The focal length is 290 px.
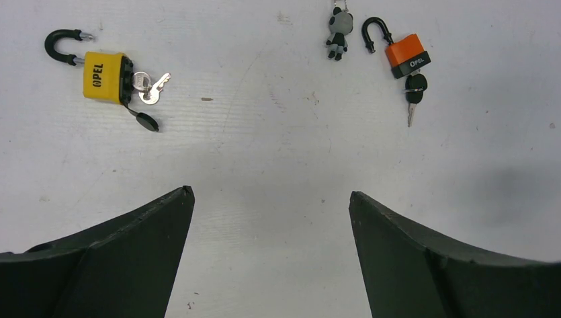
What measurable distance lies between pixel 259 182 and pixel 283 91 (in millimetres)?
112

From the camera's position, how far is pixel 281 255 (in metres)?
0.359

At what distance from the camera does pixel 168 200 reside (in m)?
0.121

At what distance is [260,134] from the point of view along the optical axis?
0.343 metres

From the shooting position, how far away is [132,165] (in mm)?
311

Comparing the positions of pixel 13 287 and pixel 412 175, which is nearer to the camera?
pixel 13 287

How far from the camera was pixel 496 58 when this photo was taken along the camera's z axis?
0.420 m

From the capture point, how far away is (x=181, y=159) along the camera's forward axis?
1.058 ft

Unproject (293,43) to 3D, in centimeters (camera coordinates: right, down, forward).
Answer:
(1.6, -13.7, 34.5)

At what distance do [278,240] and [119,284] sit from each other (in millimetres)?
283

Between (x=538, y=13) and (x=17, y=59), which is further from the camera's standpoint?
(x=538, y=13)

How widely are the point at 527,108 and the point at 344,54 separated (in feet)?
1.021

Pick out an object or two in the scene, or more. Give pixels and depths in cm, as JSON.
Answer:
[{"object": "yellow padlock", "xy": [104, 76], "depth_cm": 27.4}]

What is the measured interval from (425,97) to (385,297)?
36.3 cm

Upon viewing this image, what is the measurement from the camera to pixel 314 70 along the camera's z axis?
0.353 m

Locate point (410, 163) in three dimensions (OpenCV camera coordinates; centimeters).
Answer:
(17.8, 0.6, 39.6)

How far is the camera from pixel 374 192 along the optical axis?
385 millimetres

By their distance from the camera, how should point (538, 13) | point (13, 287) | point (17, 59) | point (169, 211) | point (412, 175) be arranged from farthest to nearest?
point (538, 13) > point (412, 175) > point (17, 59) > point (169, 211) > point (13, 287)
